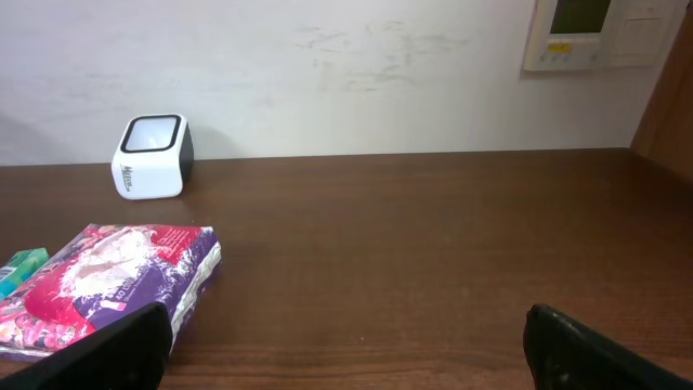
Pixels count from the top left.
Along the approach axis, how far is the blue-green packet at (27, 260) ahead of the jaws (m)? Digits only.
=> 0.177
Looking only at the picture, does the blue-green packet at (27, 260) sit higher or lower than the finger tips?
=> higher
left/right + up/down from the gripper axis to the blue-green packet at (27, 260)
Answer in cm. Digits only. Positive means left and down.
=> 27.6, 10.7
